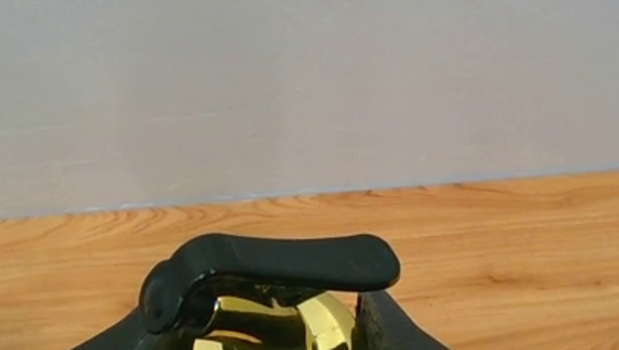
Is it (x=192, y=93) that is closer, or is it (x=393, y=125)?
(x=192, y=93)

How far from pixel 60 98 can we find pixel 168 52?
0.08m

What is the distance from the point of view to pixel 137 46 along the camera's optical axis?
0.39 meters

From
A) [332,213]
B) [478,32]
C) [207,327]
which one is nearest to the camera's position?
[207,327]

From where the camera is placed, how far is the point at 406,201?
48.9 cm

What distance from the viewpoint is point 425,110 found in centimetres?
44.7

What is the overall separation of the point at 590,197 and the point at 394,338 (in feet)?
1.43

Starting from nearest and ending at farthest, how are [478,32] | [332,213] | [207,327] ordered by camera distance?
[207,327], [478,32], [332,213]

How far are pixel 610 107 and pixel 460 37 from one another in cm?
13.6

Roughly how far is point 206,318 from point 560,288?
38.6 cm

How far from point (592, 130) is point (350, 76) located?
18.9 centimetres

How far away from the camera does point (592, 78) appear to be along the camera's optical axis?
43.9 cm

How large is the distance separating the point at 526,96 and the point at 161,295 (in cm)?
39.2

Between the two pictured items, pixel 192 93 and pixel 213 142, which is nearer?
pixel 192 93

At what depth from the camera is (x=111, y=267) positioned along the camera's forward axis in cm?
45.4

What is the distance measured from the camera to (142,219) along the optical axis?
0.48 m

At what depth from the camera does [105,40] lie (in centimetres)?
38.3

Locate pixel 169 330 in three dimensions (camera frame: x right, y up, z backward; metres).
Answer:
(-0.023, -0.026, -0.107)

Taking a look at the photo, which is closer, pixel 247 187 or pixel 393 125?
pixel 393 125

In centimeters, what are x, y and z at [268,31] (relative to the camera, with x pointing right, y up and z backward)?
(-2.4, 8.4, -38.9)

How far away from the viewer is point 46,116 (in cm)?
41.9

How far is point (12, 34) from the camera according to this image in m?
0.37

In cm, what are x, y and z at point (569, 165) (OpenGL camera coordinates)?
(19.8, 0.7, -50.1)
